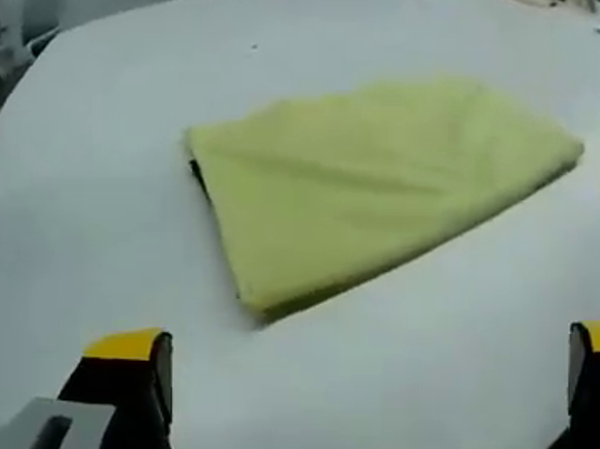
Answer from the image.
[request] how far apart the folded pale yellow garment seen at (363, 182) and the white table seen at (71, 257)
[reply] approximately 24.8 cm
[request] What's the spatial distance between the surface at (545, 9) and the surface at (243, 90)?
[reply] approximately 128.0 cm
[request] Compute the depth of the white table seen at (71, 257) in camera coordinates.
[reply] approximately 24.1 cm
